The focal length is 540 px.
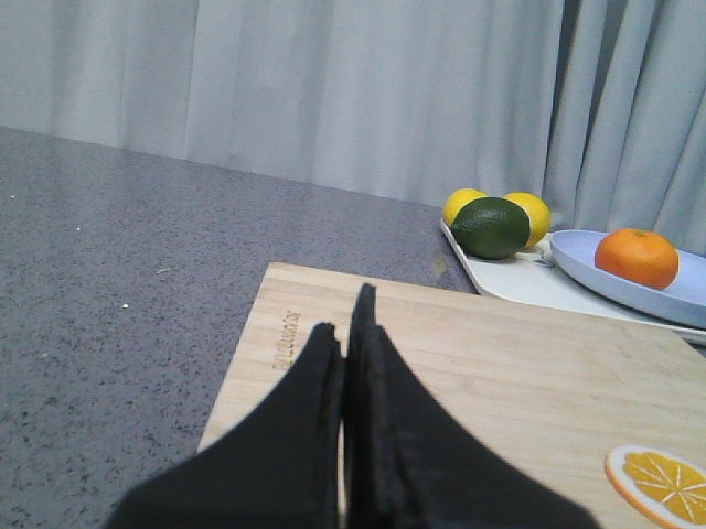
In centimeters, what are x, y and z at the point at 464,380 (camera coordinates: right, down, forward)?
(6.4, 8.1, 31.1)

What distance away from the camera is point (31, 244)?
41.7cm

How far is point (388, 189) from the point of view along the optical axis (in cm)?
80.3

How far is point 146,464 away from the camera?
0.735ft

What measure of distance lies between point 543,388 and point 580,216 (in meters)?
0.56

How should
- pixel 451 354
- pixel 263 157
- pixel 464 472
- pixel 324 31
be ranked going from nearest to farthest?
1. pixel 464 472
2. pixel 451 354
3. pixel 324 31
4. pixel 263 157

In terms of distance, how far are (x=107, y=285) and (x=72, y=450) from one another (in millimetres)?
167

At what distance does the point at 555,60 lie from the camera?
73.2 cm

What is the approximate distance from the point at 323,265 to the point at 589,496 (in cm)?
29.5

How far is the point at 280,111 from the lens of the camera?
29.75 inches

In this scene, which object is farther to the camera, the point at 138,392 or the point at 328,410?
the point at 138,392

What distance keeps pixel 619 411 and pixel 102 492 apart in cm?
26.8

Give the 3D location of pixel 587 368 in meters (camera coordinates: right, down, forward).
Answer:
(0.152, 0.084, 0.356)

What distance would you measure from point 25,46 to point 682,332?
0.83m

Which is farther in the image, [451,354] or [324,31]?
[324,31]

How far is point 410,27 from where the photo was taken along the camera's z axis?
2.376 ft

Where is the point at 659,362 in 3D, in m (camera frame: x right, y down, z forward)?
(0.216, 0.086, 0.386)

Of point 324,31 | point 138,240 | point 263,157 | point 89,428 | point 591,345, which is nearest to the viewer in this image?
point 89,428

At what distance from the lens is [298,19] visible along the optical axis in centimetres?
71.7

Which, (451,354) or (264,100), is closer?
(451,354)

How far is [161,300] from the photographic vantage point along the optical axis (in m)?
0.37

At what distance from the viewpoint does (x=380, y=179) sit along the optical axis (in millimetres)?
797

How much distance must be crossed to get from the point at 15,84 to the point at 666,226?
0.95 meters
